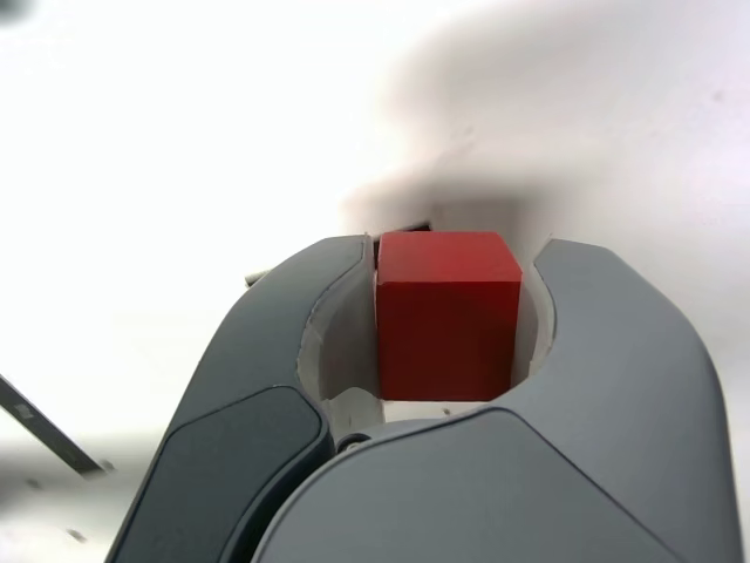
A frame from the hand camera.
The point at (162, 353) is 0 mm above the table.
